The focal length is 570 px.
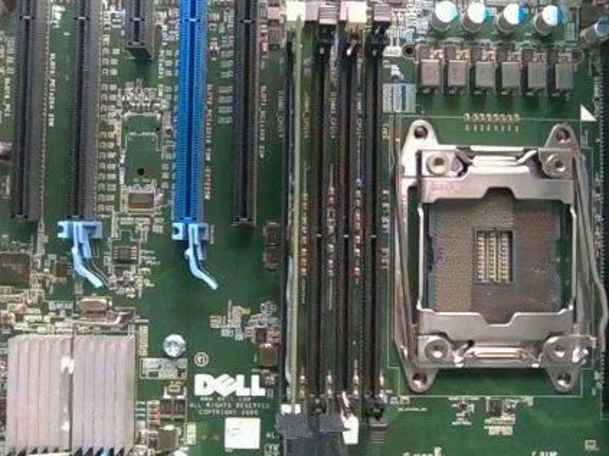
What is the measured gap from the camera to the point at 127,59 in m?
0.215

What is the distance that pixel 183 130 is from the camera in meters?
0.208

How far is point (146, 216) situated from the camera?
214 mm

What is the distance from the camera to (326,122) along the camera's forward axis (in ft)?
0.712

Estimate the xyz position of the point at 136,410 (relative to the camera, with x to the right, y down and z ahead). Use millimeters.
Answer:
(-63, 69, 211)

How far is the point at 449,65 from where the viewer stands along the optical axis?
21.7 centimetres

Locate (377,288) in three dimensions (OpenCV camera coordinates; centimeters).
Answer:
(2.8, 2.3, 21.6)

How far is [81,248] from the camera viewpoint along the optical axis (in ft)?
0.658

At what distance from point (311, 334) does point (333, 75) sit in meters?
0.099

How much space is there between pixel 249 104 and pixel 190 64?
0.026 metres

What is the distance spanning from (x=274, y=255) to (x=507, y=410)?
4.24 inches

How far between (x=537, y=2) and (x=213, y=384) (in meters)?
0.196

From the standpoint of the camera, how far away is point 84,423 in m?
0.204

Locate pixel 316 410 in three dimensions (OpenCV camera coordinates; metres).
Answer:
(0.004, 0.067, 0.209)

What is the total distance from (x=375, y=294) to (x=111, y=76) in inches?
5.16

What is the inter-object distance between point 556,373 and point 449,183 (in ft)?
0.277

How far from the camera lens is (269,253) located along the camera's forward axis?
0.216 metres

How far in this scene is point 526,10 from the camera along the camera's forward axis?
0.738ft
